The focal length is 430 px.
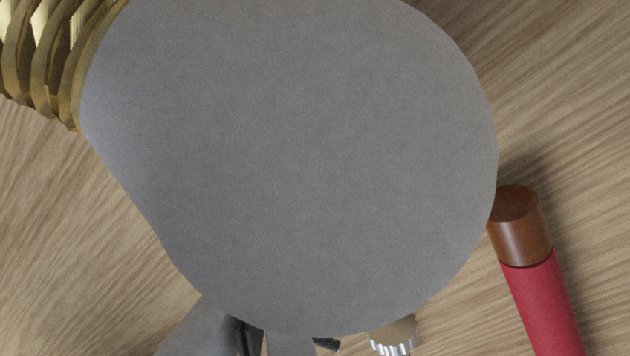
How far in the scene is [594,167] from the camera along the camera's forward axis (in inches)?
3.44

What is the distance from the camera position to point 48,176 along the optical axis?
12.3 cm

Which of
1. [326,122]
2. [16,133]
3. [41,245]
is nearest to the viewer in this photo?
[326,122]

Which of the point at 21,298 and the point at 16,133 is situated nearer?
the point at 16,133

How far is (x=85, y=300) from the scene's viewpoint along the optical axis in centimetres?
15.9

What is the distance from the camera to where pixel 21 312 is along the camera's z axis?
0.572ft

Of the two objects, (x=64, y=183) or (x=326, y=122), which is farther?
(x=64, y=183)

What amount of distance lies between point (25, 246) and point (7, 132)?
49mm

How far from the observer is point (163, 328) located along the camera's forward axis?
0.520ft

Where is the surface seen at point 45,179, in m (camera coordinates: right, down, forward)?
(-0.077, 0.000, 0.124)

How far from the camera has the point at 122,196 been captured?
122mm

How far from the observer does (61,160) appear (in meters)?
0.119

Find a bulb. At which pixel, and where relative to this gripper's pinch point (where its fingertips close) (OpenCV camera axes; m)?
(275, 144), offset (0.009, -0.022, -0.070)

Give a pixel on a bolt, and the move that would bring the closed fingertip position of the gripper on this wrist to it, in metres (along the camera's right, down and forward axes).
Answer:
(396,337), offset (0.034, 0.024, 0.002)

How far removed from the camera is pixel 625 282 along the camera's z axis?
102 mm

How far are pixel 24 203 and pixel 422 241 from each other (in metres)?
0.133

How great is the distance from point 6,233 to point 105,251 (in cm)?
3.7

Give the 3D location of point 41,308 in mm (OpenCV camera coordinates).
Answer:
(-107, 51, 169)

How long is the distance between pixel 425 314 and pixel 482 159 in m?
0.085
